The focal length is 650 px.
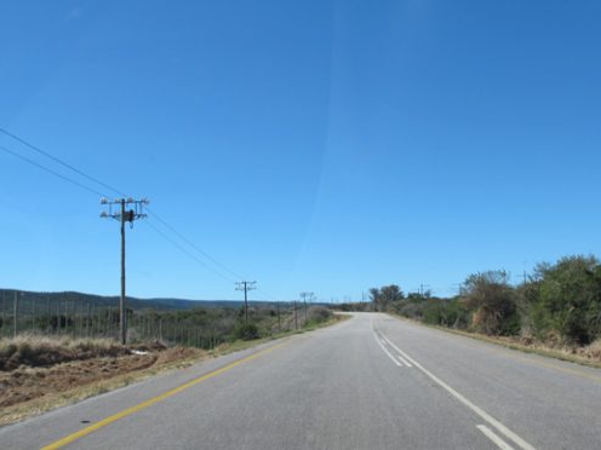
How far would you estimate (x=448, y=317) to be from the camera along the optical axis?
70.3 meters

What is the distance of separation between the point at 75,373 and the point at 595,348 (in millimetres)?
19564

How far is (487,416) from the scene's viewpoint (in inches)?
368

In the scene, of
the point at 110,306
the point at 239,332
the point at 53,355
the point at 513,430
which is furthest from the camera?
the point at 239,332

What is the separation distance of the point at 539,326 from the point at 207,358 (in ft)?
63.5

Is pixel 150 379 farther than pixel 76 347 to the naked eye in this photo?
No

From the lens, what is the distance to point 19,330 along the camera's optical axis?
3109cm

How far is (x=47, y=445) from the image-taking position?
787 cm

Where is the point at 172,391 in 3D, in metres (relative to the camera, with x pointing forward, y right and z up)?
(13.36, -2.60, -3.40)

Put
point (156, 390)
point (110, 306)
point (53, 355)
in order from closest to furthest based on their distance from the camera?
point (156, 390) → point (53, 355) → point (110, 306)

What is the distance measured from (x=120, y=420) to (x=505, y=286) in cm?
4884

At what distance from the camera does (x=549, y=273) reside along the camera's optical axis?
112 feet

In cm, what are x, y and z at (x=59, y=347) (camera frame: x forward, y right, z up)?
(2873, -1045, -535)

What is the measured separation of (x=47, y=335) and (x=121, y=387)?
19.1 m

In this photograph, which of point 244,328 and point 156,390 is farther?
point 244,328

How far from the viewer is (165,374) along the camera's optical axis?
59.2 ft

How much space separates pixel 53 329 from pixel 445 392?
29.2 m

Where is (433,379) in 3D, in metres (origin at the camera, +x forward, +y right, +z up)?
(14.76, 3.05, -3.55)

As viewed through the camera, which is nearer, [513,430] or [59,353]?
[513,430]

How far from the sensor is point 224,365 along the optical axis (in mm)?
20053

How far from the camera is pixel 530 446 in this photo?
726cm

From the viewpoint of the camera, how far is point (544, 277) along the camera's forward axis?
3509 centimetres

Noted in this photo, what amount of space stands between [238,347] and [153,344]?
10843mm
